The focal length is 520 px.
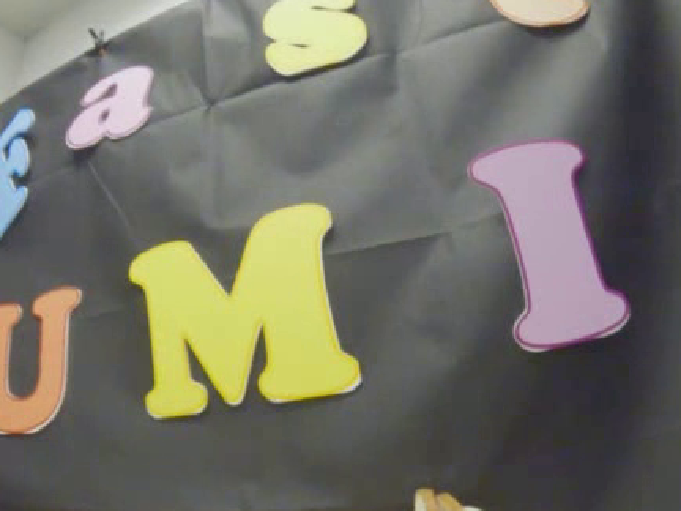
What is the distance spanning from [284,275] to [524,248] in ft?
1.139

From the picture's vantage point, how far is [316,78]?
909 mm

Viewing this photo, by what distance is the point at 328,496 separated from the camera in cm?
64.0

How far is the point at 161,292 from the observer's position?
2.751ft

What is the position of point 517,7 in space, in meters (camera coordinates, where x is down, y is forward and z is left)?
(-0.536, 0.815, -0.316)

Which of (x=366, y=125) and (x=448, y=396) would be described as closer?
(x=448, y=396)

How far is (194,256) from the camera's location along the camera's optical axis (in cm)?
84.1

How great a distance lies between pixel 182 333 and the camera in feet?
2.618

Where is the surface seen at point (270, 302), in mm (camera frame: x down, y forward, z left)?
(76, 766, 103)

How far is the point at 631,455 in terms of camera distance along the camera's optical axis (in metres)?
0.559

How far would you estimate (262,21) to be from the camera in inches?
40.31

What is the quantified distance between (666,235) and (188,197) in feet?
2.495

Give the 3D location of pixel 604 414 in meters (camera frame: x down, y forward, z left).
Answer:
(0.213, 0.584, -0.349)

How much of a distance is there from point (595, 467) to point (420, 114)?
2.125 ft

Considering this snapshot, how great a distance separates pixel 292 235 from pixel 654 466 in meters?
0.642

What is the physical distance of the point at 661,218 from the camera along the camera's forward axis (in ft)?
2.058

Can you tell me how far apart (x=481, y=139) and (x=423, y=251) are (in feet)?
0.729

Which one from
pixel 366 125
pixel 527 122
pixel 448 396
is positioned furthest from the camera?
pixel 366 125

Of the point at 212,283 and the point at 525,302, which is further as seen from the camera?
the point at 212,283

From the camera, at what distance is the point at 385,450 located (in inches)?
25.20

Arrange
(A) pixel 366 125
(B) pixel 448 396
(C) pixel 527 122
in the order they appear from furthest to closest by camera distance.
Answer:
(A) pixel 366 125 → (C) pixel 527 122 → (B) pixel 448 396

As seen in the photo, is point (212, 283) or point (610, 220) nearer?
point (610, 220)

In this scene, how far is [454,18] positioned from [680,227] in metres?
0.569
